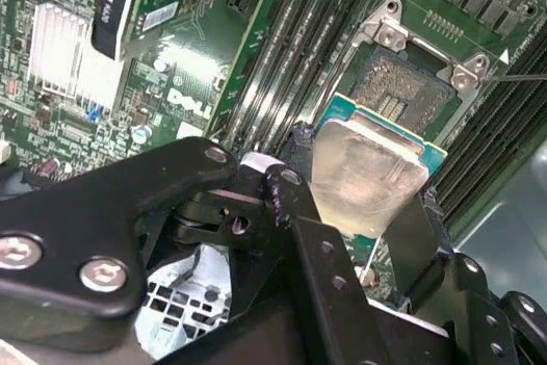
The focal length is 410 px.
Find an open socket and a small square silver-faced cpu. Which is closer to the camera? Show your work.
Open socket: pixel (399, 83), depth ~ 22.1 cm
Small square silver-faced cpu: pixel (366, 171), depth ~ 14.5 cm
Depths: 14.5 < 22.1
Answer: small square silver-faced cpu
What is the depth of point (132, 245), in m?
0.068
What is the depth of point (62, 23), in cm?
20.0
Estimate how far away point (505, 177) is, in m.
0.257
